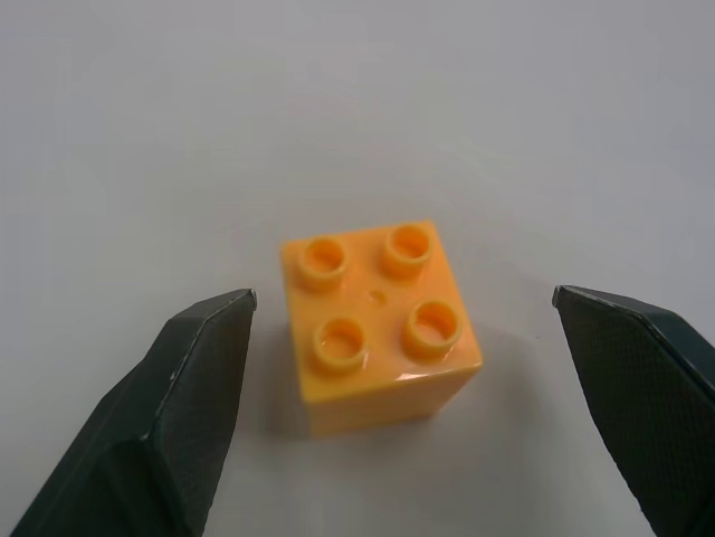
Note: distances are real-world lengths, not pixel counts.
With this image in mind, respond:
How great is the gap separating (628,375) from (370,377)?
0.044 m

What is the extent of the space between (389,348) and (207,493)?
0.038 m

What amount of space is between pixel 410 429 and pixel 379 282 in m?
0.037

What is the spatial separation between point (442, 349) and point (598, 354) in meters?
0.030

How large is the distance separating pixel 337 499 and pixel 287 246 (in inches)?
2.13

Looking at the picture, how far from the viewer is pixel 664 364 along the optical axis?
6.5cm

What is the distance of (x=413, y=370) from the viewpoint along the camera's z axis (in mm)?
81

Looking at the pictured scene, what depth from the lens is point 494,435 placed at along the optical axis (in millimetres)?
97

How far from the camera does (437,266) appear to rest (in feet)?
0.300

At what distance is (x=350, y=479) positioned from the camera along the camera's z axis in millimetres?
94

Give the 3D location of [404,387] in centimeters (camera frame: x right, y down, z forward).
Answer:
(0.9, 2.2, 8.2)

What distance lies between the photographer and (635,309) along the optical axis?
7.5cm

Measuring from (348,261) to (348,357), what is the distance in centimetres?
1.9

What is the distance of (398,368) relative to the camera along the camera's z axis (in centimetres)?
8.1

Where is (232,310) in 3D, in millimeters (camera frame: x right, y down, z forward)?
(-24, 8, 85)

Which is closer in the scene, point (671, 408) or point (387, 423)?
point (671, 408)

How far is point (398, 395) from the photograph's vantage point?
0.086 metres

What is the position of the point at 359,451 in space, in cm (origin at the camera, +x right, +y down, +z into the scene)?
(0.0, 4.0, 9.8)

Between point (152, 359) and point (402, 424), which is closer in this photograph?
point (152, 359)

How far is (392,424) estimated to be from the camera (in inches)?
4.01
